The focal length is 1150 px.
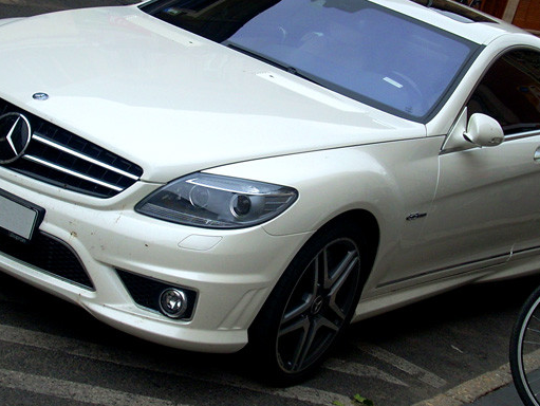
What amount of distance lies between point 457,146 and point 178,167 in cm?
167

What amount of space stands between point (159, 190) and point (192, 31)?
1.83 metres

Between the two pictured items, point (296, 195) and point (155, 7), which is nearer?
point (296, 195)

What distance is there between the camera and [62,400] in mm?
4212

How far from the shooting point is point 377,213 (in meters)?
4.89

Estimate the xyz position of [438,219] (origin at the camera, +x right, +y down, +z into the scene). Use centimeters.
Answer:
(78, 8, 539)

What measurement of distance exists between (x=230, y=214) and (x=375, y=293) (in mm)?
1269

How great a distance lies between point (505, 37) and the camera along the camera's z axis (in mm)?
6133

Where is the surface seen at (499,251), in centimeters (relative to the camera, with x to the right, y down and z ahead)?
(124, 26, 625)

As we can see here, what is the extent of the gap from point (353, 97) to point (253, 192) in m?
1.28

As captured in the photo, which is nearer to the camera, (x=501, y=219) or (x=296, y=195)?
(x=296, y=195)

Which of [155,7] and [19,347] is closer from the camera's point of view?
[19,347]

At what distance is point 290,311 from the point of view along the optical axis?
467cm

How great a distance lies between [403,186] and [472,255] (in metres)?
1.10

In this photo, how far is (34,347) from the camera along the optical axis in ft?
15.1

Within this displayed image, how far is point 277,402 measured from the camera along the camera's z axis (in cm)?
476

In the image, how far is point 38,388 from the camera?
13.9 feet

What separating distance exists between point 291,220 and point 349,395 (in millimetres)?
1071

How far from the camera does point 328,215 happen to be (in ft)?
14.8

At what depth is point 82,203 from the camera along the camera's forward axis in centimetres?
431

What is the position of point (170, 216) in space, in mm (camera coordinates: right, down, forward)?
(-367, 49, 4257)
